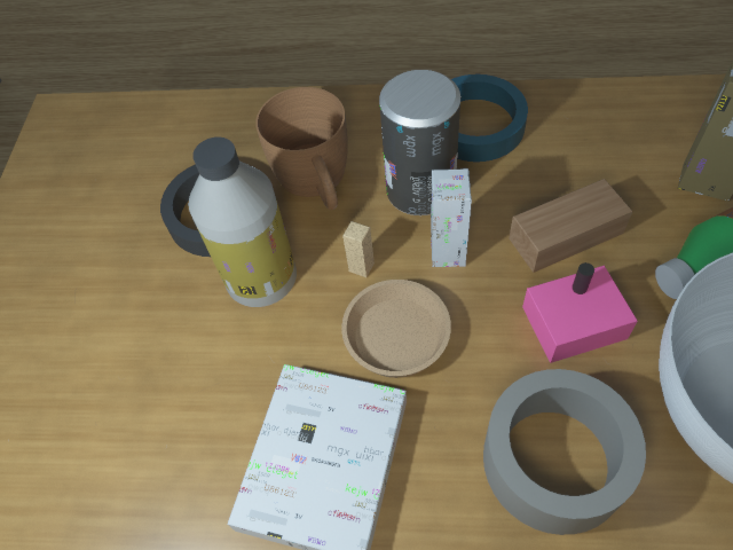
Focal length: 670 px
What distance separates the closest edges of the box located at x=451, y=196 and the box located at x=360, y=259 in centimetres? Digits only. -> 5.2
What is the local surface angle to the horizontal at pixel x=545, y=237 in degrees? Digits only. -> 0
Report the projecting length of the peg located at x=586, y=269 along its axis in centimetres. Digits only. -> 2.8
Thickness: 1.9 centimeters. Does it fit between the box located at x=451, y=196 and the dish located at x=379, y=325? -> Yes
